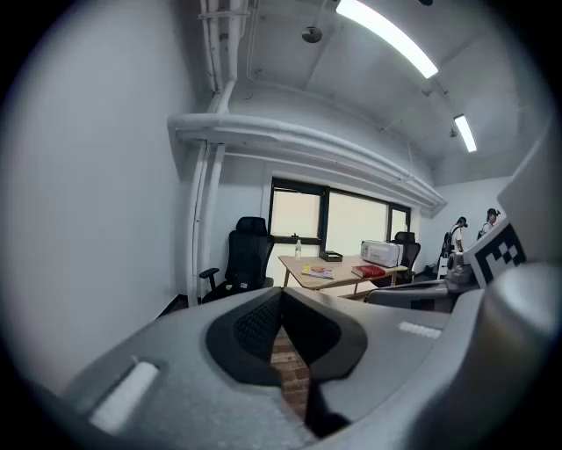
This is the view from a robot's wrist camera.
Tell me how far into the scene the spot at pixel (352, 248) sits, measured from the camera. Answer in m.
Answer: 2.243 metres
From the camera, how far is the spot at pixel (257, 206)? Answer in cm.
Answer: 157.8 centimetres
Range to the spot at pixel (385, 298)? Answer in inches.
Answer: 4.7 inches
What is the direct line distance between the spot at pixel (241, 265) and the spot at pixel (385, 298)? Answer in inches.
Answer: 54.8 inches
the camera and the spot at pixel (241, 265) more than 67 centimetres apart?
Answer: Yes
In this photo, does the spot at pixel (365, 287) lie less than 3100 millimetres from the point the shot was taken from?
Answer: Yes
